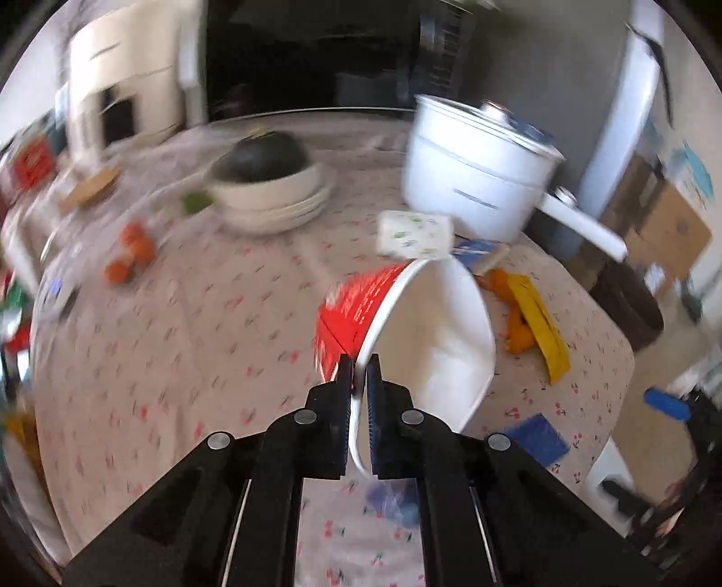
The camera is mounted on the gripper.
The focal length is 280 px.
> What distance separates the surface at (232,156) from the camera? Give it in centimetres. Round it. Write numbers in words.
Twenty-nine centimetres
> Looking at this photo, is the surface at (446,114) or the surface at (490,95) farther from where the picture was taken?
The surface at (490,95)
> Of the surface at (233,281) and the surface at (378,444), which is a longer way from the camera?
The surface at (233,281)
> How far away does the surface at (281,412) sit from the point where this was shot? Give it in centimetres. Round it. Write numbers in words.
Twenty centimetres
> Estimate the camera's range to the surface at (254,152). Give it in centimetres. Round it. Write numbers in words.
Twenty-nine centimetres
